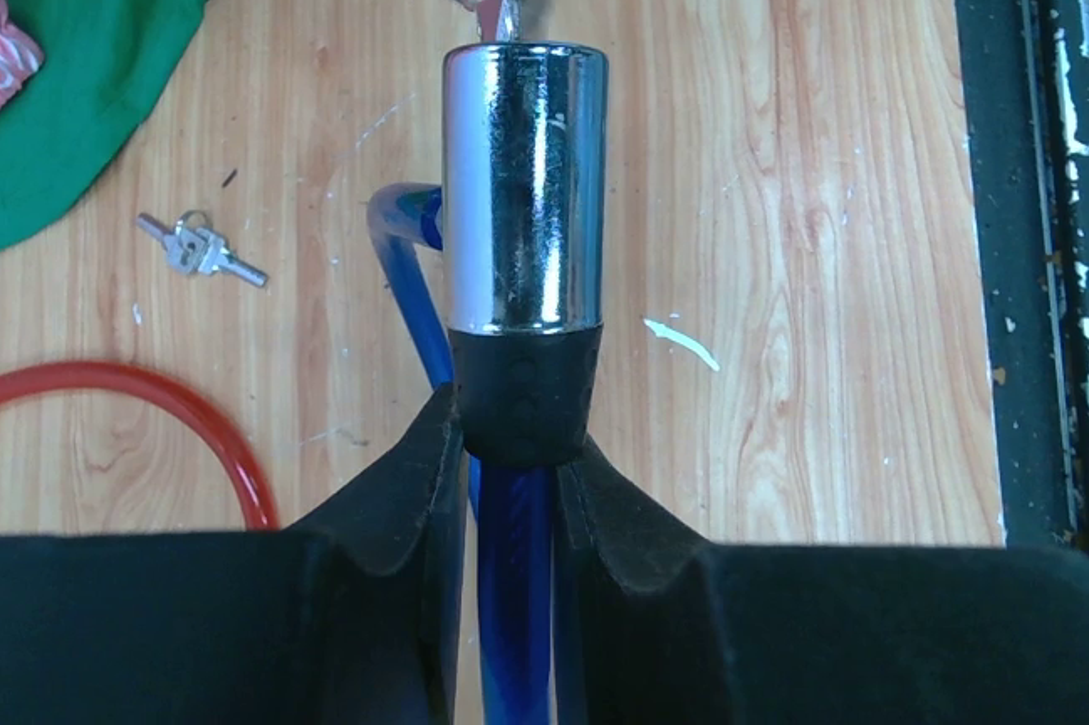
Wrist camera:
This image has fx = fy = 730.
Q: Set the gripper width for the silver cylinder near 526,88: how wide is it? I need it in inches.
A: To grasp the silver cylinder near 526,88, the gripper must open about 0.9in.
Q: Give me a length estimate for the silver cylinder near 526,88. I need it in inches.
A: Along its longest axis, the silver cylinder near 526,88 measures 1.5in.
Q: Give me the depth of the silver cylinder near 526,88. I need it in inches.
A: The distance from the camera to the silver cylinder near 526,88 is 3.7in.
